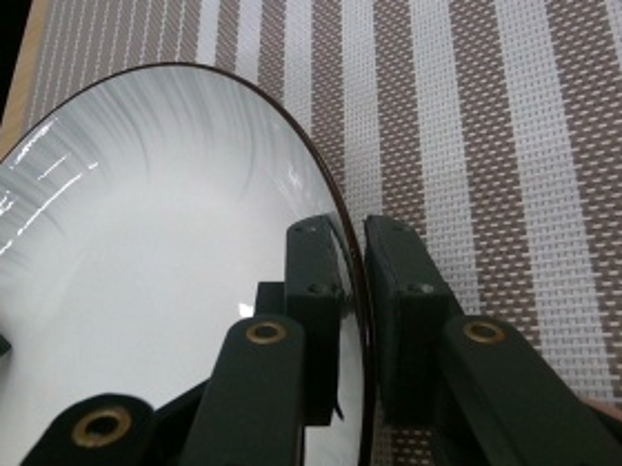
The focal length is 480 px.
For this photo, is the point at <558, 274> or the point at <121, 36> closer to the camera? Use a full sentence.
Of the point at <558, 274> and the point at <121, 36>, nearest the camera position is the point at <558, 274>.
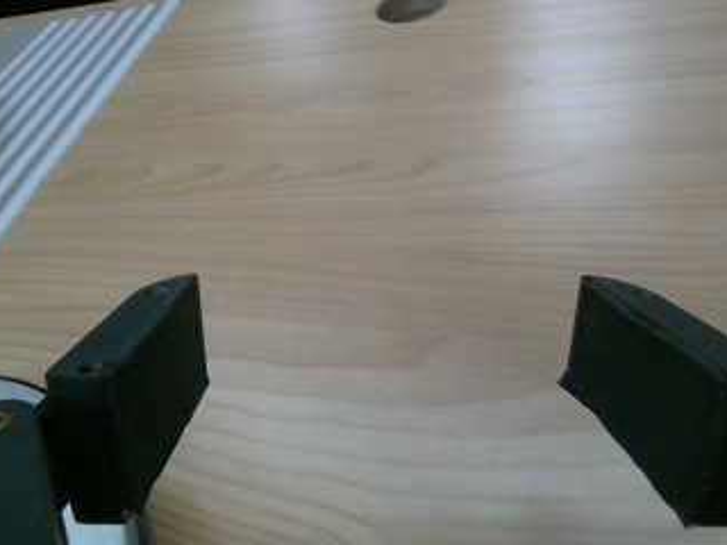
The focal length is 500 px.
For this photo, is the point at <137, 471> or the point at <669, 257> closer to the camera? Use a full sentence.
Of the point at <137, 471> and the point at <669, 257>, nearest the camera position is the point at <137, 471>.
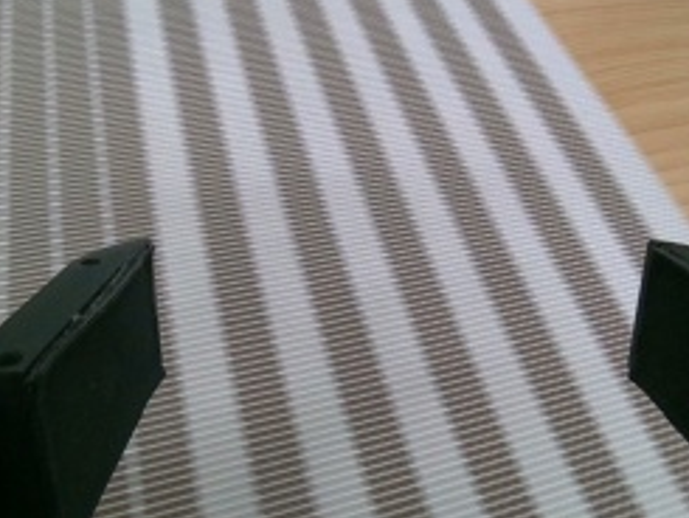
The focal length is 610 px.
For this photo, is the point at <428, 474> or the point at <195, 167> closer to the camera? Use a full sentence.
Of the point at <428, 474> and the point at <195, 167>, nearest the camera position is the point at <428, 474>.
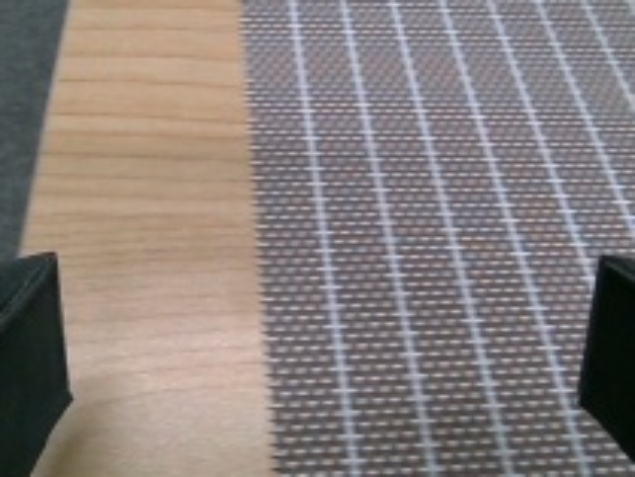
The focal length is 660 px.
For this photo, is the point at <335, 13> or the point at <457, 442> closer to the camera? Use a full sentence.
Of the point at <335, 13> and the point at <457, 442>, nearest the camera position is the point at <457, 442>.
